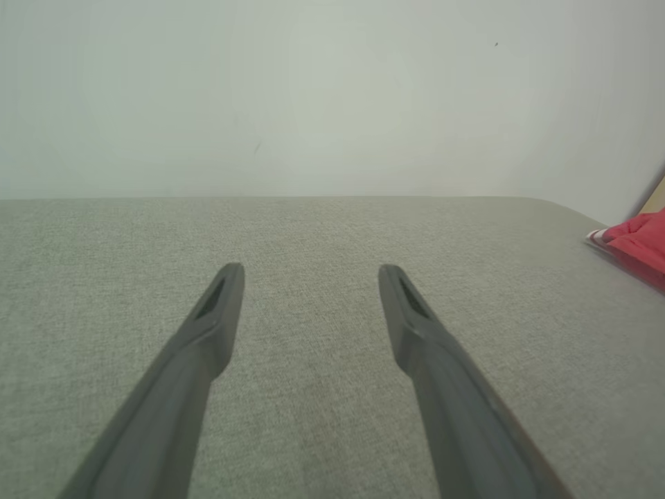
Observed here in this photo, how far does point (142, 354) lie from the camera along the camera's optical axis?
13.2 cm

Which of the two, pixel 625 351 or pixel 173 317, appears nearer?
pixel 173 317

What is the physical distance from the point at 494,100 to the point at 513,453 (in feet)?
2.311

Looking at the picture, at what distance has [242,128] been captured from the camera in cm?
45.5

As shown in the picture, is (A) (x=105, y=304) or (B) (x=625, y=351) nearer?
(A) (x=105, y=304)

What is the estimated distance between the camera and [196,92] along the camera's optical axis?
1.332 feet

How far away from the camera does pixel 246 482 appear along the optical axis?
10.3cm

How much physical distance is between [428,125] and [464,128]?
3.41 inches

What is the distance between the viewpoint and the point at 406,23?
490 mm

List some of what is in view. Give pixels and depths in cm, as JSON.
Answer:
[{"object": "white wall", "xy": [271, 96], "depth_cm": 45.2}]

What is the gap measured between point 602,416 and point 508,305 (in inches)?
3.33

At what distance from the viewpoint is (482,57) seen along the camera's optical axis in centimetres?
57.8

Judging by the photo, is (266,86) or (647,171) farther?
(647,171)

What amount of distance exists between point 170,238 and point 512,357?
8.74 inches

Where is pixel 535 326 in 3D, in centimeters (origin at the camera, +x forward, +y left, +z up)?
(22.5, -13.1, -5.0)

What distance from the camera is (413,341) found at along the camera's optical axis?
0.262 feet

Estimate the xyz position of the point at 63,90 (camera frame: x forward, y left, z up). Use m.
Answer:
(0.340, 0.297, 0.178)

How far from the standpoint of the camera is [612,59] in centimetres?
71.5
